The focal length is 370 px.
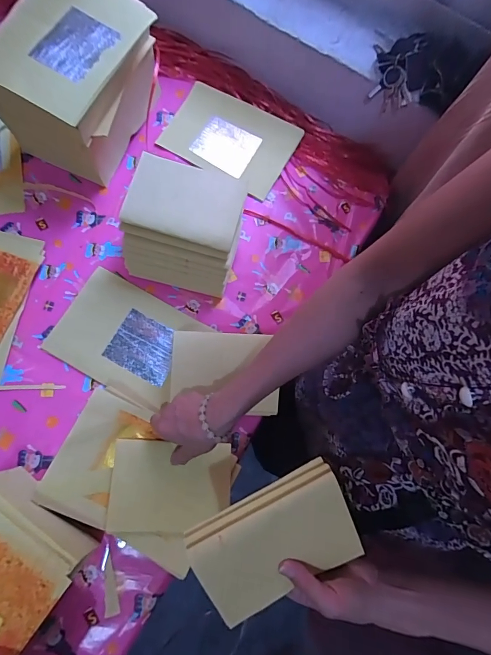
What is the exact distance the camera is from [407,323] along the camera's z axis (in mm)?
291

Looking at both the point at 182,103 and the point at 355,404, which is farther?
the point at 182,103

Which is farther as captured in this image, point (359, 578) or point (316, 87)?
point (316, 87)

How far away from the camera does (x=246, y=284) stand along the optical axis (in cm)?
63.5

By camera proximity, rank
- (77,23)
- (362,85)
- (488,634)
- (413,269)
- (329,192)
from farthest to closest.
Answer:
(329,192)
(362,85)
(77,23)
(488,634)
(413,269)

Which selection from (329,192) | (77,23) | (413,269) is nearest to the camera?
(413,269)

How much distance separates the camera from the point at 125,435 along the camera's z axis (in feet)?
1.711

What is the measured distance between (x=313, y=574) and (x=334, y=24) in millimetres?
788

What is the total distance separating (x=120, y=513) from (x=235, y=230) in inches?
16.44

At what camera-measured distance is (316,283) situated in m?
0.647

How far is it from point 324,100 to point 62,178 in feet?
1.602

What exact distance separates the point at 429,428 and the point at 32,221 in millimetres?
654

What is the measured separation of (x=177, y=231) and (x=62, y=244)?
0.238m

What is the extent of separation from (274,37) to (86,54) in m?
0.320

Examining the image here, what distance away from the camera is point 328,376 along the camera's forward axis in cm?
49.4

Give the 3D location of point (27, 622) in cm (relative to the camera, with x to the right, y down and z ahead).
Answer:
(-23.9, 32.1, 39.5)

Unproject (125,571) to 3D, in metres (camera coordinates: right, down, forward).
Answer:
(-0.167, 0.339, 0.511)

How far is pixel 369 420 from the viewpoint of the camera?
426 millimetres

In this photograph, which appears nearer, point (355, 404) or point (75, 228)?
point (355, 404)

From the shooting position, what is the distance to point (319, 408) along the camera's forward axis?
53.0 centimetres

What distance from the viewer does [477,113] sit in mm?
512

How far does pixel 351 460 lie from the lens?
0.458m

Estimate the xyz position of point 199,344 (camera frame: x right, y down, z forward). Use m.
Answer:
(-0.069, 0.025, 0.537)
